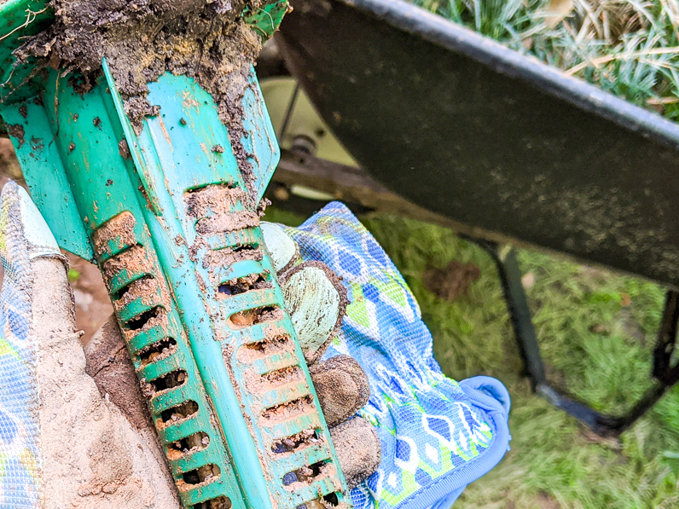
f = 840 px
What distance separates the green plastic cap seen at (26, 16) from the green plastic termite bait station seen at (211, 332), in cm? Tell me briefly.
Close to 9.0 cm.
